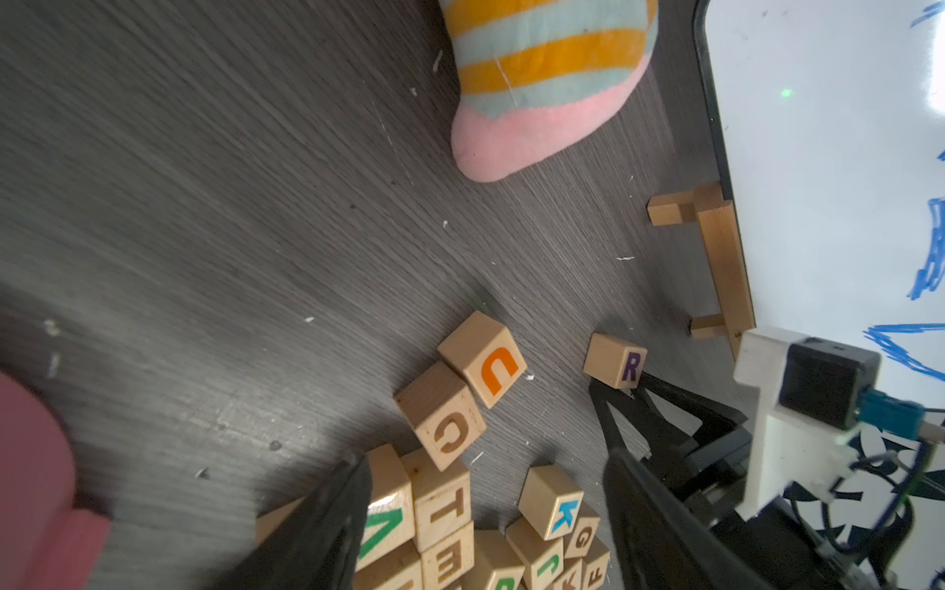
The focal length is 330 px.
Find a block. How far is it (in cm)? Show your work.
Pixel: (480, 351)
Edge pixels: (459, 326), (512, 384)
Size in the image = √((512 − 459)² + (384 − 326)²) = 79 px
True size ≈ 3.8 cm
Depth = focal length × true size / size in the image = 330 × 3.8 / 79 = 15.9 cm
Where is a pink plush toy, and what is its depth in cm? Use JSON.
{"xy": [552, 60], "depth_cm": 10.3}
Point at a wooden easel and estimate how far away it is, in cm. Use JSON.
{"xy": [700, 205], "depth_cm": 22.0}
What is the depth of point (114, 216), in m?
0.100
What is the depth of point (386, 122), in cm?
13.9
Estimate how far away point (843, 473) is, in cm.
15.2
